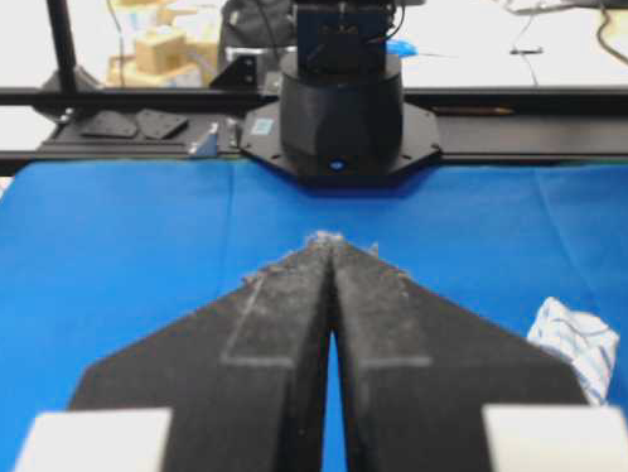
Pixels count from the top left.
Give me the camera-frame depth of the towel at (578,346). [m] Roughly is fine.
0.53 m

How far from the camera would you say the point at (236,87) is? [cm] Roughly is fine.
94 cm

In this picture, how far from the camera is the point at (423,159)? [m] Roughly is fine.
0.78 m

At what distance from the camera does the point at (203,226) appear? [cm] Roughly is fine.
71 cm

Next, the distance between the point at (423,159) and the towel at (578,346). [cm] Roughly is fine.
30 cm

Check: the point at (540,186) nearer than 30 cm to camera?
no

